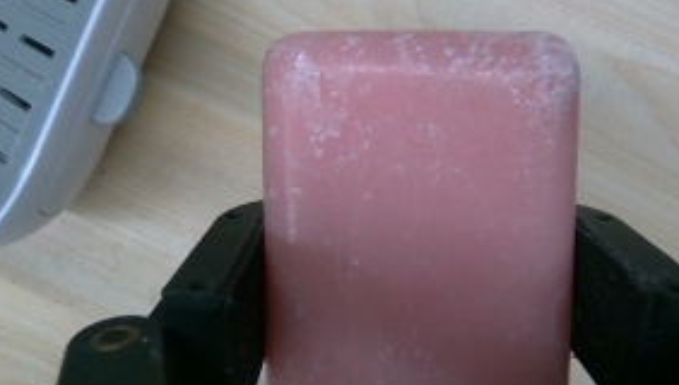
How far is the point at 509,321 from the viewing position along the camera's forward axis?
0.076 meters

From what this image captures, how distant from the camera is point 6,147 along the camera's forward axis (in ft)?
0.517

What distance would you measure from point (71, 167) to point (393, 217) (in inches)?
4.38

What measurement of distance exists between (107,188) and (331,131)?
0.462ft

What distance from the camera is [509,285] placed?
76 mm

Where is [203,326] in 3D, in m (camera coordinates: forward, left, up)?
(0.069, 0.018, -0.017)

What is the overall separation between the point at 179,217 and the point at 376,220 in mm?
128

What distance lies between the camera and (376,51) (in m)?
0.076

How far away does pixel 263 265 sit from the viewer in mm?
84

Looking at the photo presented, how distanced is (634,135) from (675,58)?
0.093 feet

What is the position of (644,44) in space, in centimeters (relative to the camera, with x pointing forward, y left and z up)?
(16.9, -10.1, 4.9)

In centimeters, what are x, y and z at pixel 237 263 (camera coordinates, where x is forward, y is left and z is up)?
(7.7, 1.5, -1.0)

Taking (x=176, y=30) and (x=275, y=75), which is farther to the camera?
(x=176, y=30)

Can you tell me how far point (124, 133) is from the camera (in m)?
0.189

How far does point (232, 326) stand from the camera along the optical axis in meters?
0.070

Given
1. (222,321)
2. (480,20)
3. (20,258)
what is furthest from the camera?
(20,258)

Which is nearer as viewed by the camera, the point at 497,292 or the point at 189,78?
the point at 497,292

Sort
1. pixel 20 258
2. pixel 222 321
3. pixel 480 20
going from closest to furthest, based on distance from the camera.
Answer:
pixel 222 321 < pixel 480 20 < pixel 20 258

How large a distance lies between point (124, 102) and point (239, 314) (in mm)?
93

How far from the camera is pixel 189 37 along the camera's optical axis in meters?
0.185

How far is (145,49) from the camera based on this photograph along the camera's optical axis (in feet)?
0.513

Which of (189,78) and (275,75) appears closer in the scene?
(275,75)

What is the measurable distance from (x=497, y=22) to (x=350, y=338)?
13.4cm
